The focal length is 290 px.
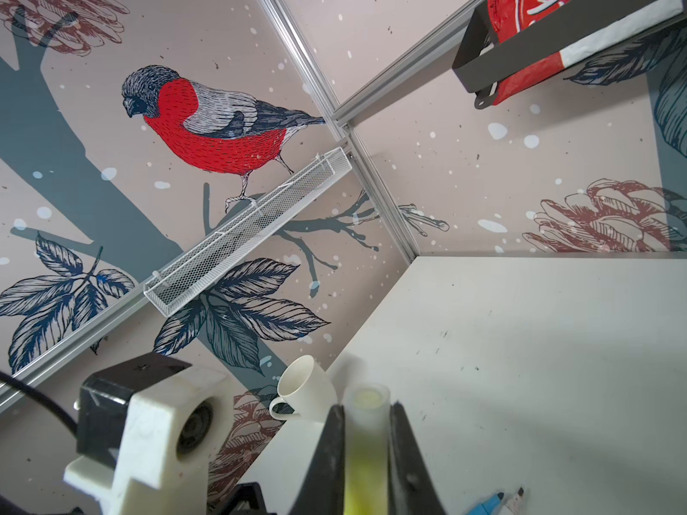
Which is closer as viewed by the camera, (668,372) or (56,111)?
(668,372)

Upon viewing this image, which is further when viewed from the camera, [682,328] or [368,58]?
[368,58]

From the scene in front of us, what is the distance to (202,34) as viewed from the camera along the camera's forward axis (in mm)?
599

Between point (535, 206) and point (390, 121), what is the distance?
353 millimetres

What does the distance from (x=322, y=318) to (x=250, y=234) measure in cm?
27.3

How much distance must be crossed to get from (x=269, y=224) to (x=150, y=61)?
34.4 centimetres

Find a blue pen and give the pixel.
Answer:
[488,505]

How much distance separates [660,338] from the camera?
0.325 meters

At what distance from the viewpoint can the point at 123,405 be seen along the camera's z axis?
110mm

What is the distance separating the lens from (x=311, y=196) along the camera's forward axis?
62.7cm

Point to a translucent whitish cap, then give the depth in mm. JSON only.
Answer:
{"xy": [365, 428], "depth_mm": 85}

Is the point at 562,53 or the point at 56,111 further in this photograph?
the point at 56,111

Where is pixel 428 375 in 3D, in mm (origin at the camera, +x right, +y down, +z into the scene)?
(150, 191, 493)

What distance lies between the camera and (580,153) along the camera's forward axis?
0.437m

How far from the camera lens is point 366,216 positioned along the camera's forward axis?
2.650ft

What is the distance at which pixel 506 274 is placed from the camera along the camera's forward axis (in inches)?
21.97

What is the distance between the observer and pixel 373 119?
0.684 meters

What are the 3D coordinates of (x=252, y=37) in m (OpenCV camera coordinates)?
(-0.197, -0.450, 0.648)

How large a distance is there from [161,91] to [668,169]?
2.752ft
